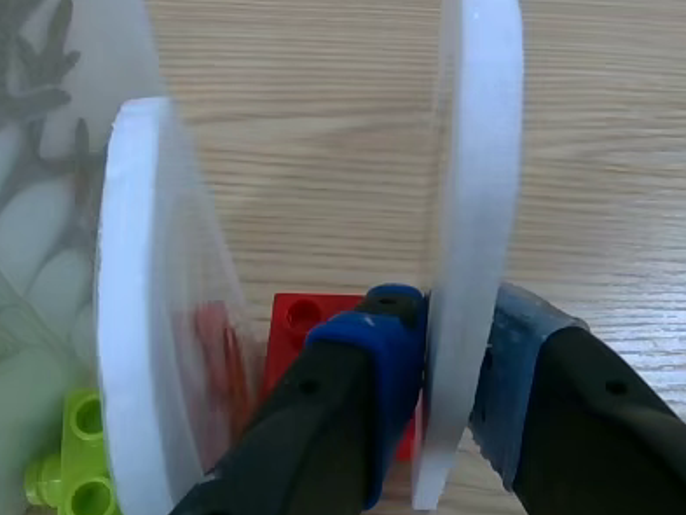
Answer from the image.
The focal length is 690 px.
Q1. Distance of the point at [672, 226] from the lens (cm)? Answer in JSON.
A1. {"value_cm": 18.6}

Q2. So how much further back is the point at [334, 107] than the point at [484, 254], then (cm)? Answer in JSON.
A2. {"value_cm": 10.6}

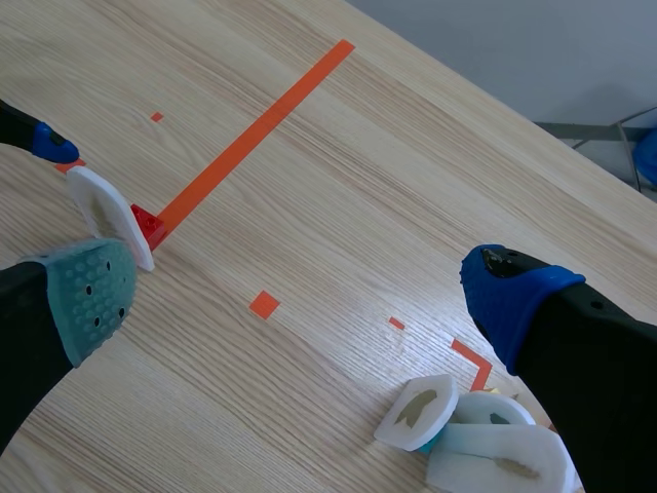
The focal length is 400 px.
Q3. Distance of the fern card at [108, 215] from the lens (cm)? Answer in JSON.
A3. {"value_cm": 27.8}

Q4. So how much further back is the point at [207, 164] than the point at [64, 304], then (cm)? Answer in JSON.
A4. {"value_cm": 30.4}

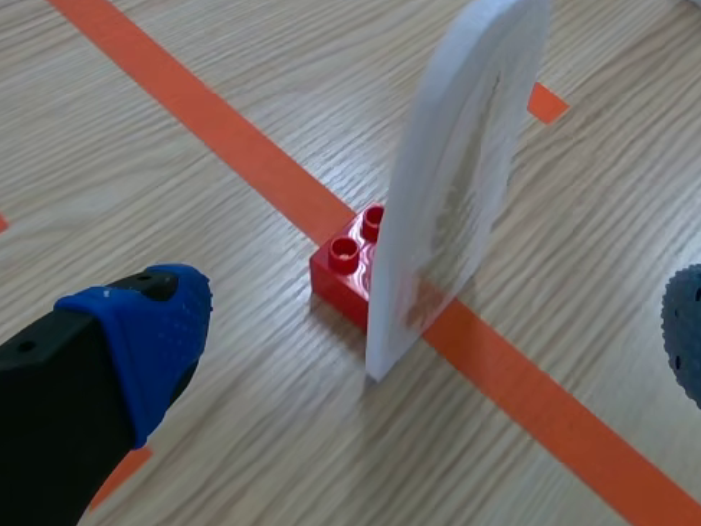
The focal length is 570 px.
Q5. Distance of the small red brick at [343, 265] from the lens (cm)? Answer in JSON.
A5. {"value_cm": 17.2}

